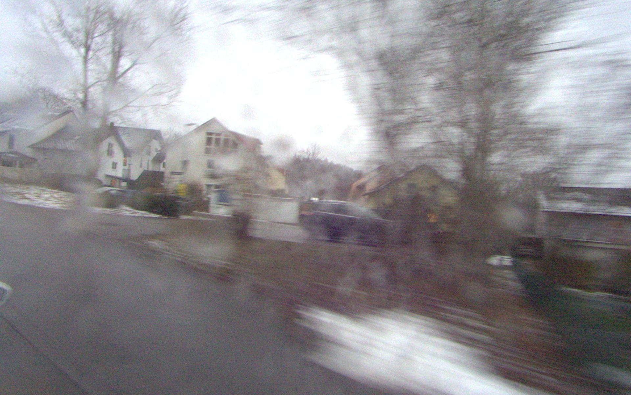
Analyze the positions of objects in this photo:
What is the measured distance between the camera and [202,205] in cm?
2188

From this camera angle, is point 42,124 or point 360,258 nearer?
point 360,258

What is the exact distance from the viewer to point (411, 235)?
840 centimetres

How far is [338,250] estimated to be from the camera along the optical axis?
8.51m

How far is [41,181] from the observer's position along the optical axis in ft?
69.7

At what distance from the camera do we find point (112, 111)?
2295 centimetres

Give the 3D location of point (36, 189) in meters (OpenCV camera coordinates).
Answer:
(-15.71, -0.89, 18.16)

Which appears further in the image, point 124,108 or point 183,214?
point 124,108

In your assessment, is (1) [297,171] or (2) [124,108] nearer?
(1) [297,171]

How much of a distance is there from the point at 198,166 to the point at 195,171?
706 millimetres

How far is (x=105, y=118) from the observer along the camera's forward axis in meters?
22.2

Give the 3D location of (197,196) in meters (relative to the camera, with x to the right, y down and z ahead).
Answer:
(-8.03, -0.63, 21.74)

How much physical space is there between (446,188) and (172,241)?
690 centimetres

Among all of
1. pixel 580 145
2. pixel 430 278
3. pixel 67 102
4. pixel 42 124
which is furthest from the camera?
pixel 42 124

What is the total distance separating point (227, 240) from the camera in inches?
363

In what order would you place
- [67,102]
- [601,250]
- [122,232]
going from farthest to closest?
[67,102], [601,250], [122,232]

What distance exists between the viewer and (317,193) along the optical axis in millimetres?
48644

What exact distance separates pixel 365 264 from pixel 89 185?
22.1 m

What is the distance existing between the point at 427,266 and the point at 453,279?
2.67 feet

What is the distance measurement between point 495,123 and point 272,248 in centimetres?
632

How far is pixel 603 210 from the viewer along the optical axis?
9789 millimetres

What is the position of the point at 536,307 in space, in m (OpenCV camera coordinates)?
(5.91, 2.62, 8.75)

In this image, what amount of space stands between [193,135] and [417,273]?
37.6 m
